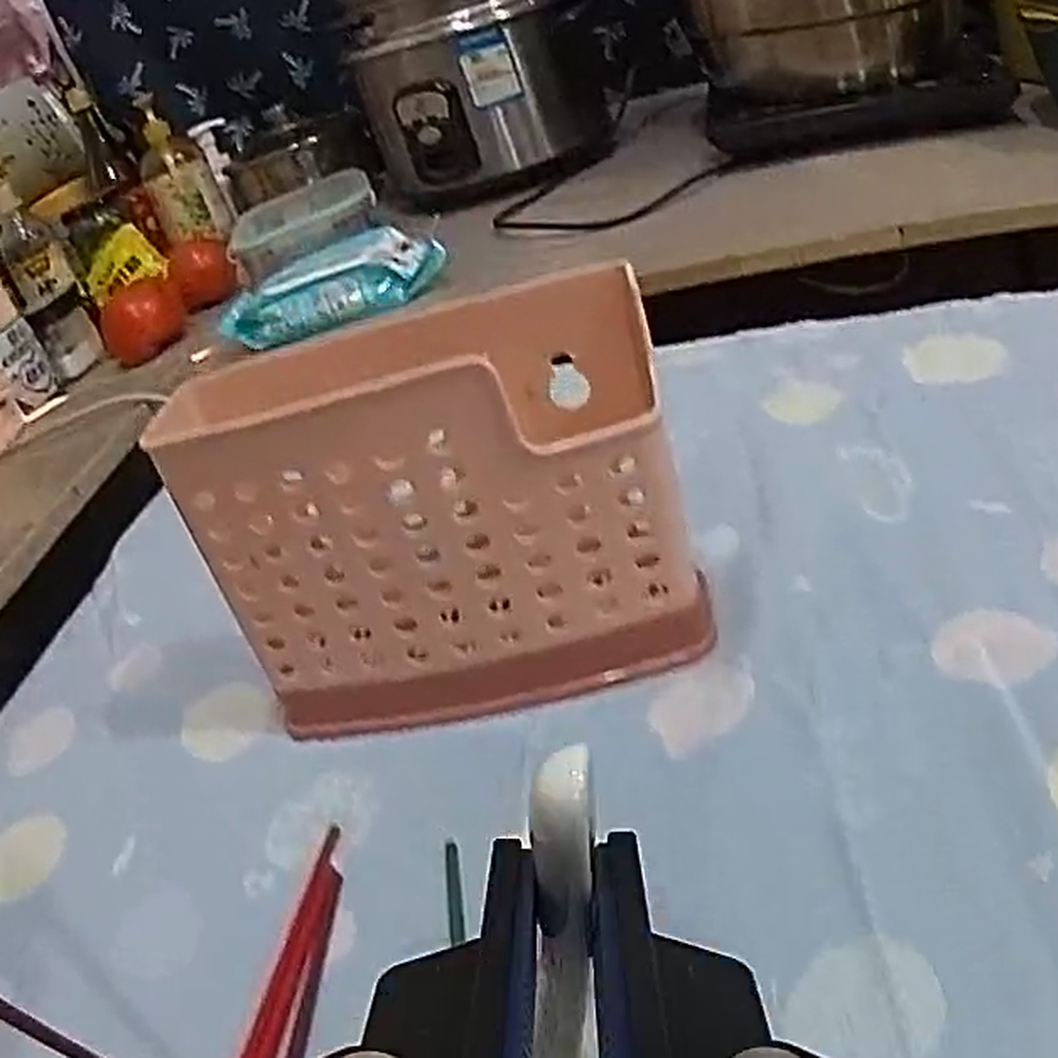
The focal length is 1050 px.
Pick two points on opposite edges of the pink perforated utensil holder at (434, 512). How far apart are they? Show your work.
True size ≈ 15.9 cm
Opposite edges: (379, 321), (470, 716)
Size in pixels = sqrt((470 - 379)^2 + (716 - 321)^2) = 405 px
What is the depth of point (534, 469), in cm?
35.7
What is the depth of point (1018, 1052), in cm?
24.5
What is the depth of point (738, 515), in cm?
47.3
